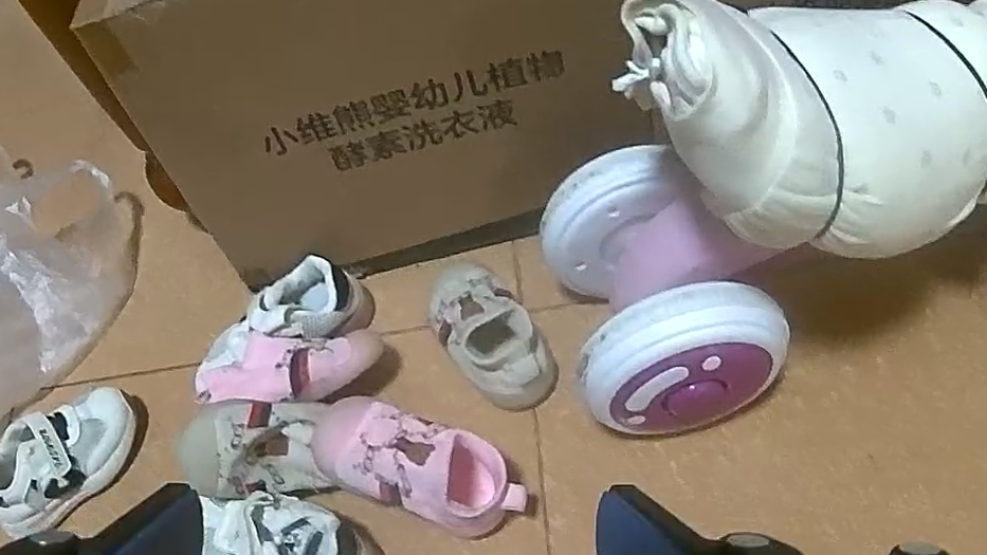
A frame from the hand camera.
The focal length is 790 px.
Tell me which is wider in reality: the pink sandal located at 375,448 or the cardboard box located at 363,48.
a. the cardboard box b. the pink sandal
a
Quick check: is the beige shoe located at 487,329 narrow enough for fingers that open to 3.4 centimeters?
a. No b. Yes
a
Express, in the camera's frame, the shift needed to bring the pink sandal located at 375,448 to the location of the beige shoe located at 487,329: left/right, up/down, forward/back.
a. left by 7.7 centimeters; up by 7.5 centimeters; forward by 5.8 centimeters b. right by 7.7 centimeters; down by 7.5 centimeters; forward by 5.8 centimeters c. right by 7.7 centimeters; up by 7.5 centimeters; forward by 5.8 centimeters d. left by 7.7 centimeters; down by 7.5 centimeters; forward by 5.8 centimeters
c
In this photo, which way must the beige shoe travel vertically to reach the cardboard box located at 363,48: up or down?
a. up b. down
a
